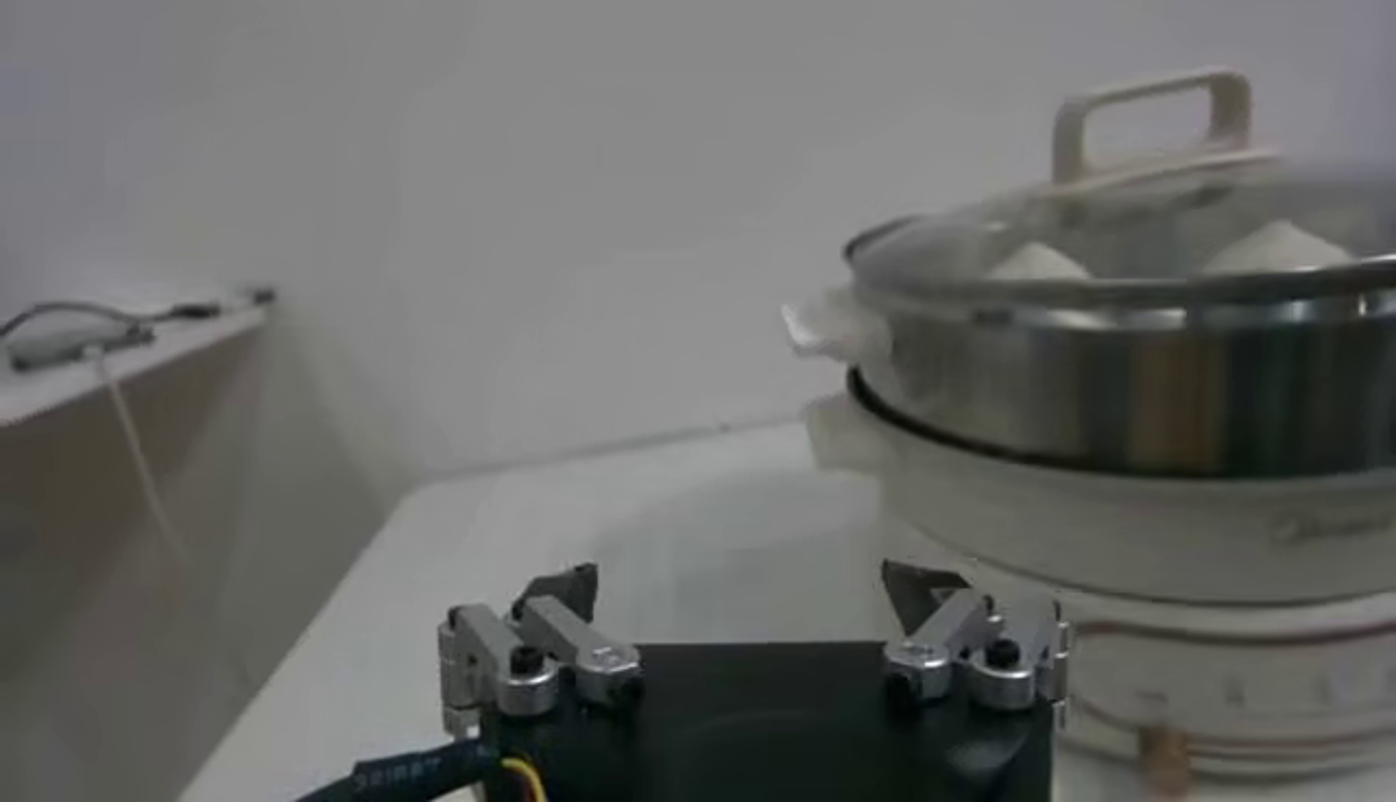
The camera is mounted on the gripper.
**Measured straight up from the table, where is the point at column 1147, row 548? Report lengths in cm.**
12.0 cm

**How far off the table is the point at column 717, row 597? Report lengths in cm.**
0.0 cm

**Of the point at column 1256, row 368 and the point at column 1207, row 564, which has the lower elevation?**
the point at column 1207, row 564

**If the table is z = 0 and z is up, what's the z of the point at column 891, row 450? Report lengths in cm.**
13.5 cm

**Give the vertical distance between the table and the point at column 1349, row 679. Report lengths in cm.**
6.5 cm

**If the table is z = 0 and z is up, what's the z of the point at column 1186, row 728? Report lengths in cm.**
4.2 cm

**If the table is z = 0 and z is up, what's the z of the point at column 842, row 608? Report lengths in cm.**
0.0 cm

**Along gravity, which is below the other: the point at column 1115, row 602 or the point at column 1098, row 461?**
the point at column 1115, row 602

